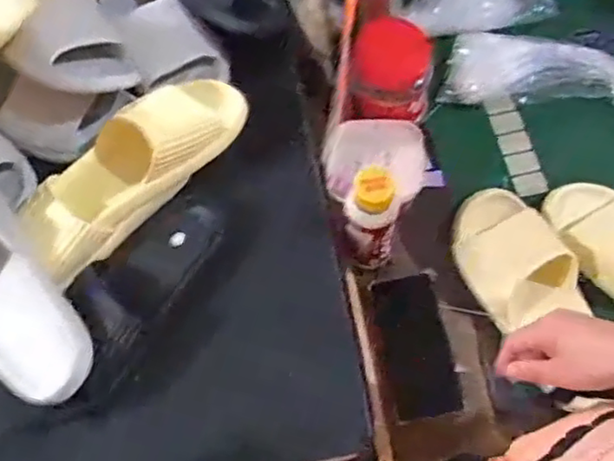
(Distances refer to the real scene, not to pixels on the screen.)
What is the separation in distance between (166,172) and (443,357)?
1.190 ft

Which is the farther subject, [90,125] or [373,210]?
[90,125]

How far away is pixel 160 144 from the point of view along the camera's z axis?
0.67 meters

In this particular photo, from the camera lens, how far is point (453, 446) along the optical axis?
69.8 centimetres

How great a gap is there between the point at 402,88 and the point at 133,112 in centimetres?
32.5

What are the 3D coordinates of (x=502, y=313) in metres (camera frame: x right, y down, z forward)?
(0.221, 0.094, 0.742)

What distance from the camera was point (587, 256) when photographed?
73.7 centimetres

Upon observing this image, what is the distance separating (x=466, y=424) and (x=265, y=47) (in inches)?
18.90

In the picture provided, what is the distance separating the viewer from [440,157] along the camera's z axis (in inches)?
32.82

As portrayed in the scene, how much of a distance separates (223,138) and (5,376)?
311 mm

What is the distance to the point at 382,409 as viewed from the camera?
709mm

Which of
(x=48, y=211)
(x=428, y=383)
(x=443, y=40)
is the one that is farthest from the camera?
(x=443, y=40)

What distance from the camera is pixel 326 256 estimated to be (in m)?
0.76

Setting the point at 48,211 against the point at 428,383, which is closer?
the point at 48,211

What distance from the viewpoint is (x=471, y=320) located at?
74.7 centimetres

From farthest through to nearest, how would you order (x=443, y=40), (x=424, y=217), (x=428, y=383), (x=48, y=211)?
(x=443, y=40), (x=424, y=217), (x=428, y=383), (x=48, y=211)

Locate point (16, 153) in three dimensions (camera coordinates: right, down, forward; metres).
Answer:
(-0.322, -0.085, 0.728)

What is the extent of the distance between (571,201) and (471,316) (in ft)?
0.62

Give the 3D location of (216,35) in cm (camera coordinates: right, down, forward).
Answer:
(-10.5, -22.7, 76.1)

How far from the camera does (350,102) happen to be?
790 millimetres

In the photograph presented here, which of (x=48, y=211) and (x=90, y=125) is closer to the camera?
(x=48, y=211)

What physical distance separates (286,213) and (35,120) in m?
0.29

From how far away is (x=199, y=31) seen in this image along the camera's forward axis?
0.76 metres
